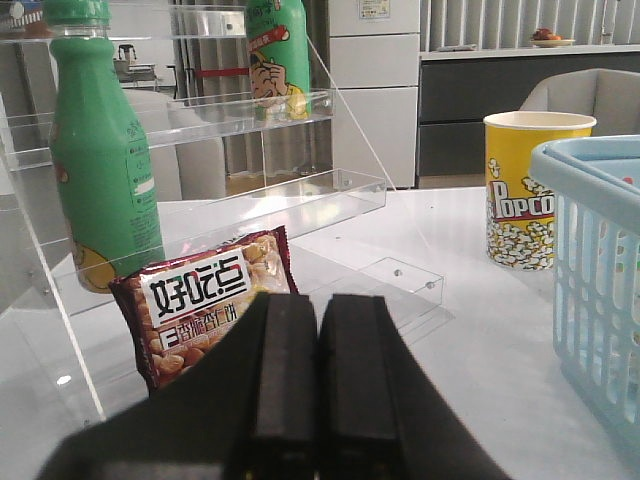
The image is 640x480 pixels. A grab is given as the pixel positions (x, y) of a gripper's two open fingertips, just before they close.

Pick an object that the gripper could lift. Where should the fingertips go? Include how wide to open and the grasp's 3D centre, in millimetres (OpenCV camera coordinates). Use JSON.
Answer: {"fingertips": [[404, 293], [461, 297]], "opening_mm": 61, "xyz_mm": [123, 85, 539]}

